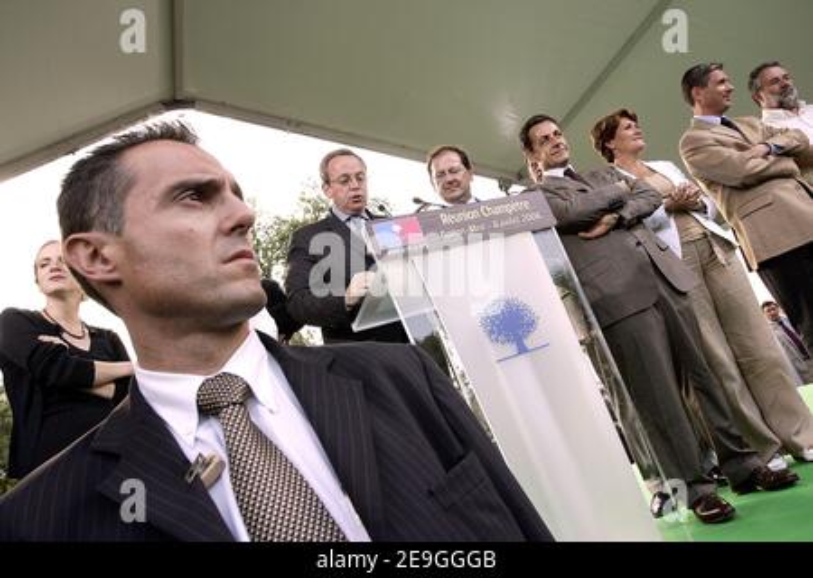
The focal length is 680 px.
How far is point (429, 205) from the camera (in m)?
2.50
